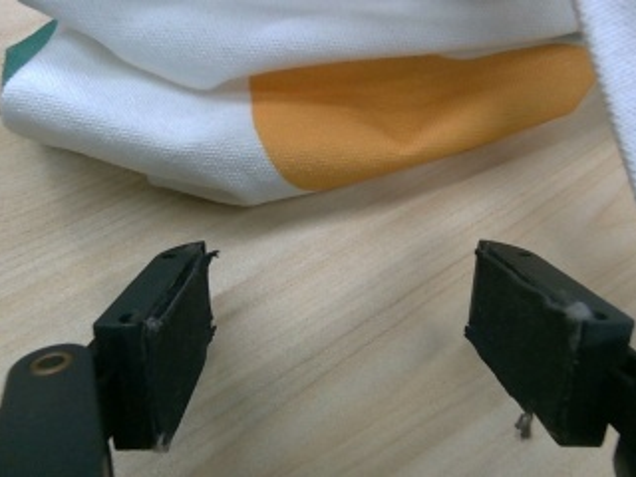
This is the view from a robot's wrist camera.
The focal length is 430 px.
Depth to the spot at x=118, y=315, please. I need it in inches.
That's 2.6 inches.
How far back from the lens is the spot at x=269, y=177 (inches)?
4.5 inches or so.
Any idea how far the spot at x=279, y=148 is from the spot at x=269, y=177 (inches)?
Roughly 0.3 inches.
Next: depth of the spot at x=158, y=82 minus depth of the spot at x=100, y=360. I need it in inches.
Something like 1.8 inches.
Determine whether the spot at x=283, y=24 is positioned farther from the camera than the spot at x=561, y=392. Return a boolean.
true
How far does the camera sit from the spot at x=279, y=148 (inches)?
The depth is 4.4 inches.
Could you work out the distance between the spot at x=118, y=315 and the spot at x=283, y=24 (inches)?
Close to 3.1 inches.
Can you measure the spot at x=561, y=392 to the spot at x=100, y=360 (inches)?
It's about 2.9 inches.
